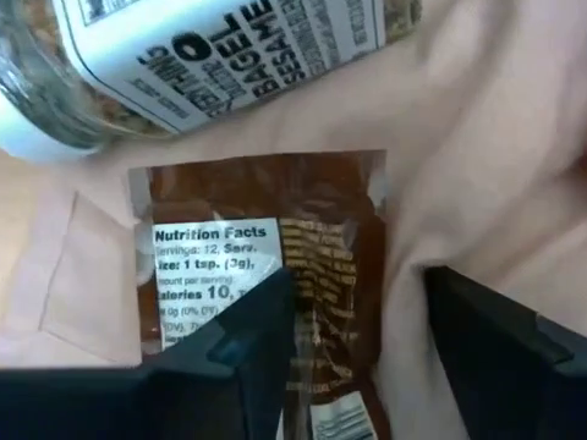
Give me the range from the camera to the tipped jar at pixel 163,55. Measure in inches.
3.3in
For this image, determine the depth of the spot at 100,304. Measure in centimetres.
12.9cm
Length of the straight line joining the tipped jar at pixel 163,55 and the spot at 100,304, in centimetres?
8.3cm
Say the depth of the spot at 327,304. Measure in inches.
4.1in
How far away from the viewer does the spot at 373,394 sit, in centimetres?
10.2cm
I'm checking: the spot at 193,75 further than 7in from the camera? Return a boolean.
false
